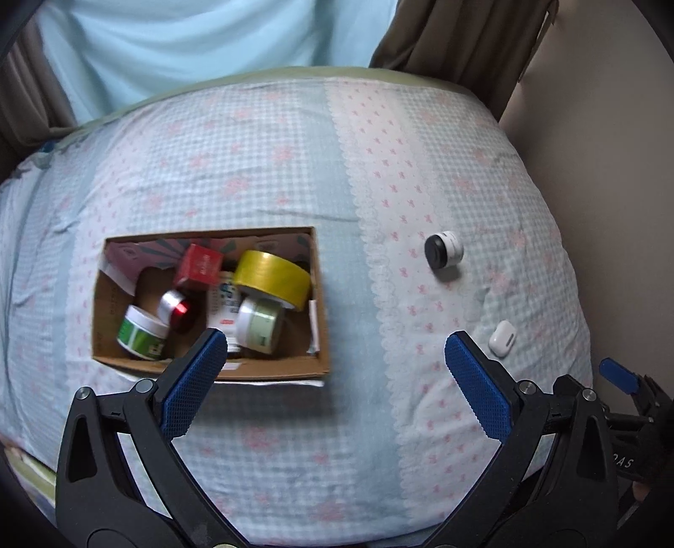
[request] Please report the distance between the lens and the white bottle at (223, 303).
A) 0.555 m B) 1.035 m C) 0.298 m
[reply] C
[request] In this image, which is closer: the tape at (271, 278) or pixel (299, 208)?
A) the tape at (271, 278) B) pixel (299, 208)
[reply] A
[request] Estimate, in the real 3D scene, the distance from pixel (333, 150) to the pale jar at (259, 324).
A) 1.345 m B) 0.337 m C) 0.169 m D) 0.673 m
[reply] B
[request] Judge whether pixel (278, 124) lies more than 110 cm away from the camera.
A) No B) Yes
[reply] A
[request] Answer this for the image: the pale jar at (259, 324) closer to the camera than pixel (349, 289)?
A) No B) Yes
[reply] B
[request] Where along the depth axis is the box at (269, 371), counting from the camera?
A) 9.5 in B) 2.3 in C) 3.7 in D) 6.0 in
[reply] A
